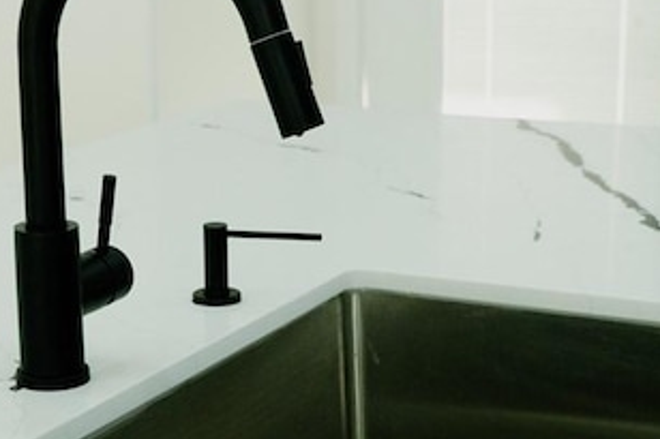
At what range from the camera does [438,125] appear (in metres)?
2.03

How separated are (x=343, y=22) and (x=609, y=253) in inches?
108

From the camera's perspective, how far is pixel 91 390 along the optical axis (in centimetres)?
114

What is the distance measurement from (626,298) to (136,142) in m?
0.80

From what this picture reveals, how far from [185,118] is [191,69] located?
68.0 inches

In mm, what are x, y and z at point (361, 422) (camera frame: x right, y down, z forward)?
(27, 175, 1452)

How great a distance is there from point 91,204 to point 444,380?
43 centimetres

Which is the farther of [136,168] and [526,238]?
[136,168]

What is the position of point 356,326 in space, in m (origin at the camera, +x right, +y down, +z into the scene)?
(0.02, 0.09, 1.43)

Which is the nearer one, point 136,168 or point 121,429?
point 121,429

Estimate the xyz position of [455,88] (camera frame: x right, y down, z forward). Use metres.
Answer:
(0.30, -0.31, 4.09)

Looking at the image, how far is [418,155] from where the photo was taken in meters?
1.87

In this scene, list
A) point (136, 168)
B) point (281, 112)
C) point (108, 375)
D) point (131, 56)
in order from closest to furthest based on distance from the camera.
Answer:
point (281, 112)
point (108, 375)
point (136, 168)
point (131, 56)

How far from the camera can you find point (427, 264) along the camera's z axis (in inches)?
56.7

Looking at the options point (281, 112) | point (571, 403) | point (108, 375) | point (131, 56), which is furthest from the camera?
point (131, 56)

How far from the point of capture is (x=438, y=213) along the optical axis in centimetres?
161

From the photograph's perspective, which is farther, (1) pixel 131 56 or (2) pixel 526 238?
(1) pixel 131 56

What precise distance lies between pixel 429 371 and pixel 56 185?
0.45 m

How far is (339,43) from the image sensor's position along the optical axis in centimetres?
418

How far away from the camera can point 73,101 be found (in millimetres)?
3613

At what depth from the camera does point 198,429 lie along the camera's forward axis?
1238 millimetres

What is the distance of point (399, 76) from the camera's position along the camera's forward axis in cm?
413

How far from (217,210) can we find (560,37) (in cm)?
246
